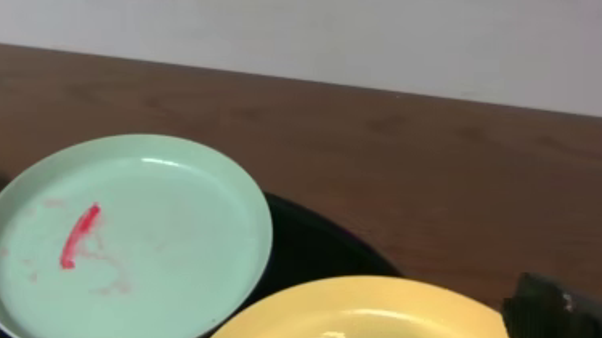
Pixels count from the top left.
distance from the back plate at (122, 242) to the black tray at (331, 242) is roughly 13.8 centimetres
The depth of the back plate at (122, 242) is 33.7 centimetres.
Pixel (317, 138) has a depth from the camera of 50.7 centimetres.
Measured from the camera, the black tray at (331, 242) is 35.1 centimetres away.
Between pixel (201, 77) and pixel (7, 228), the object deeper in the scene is pixel (201, 77).
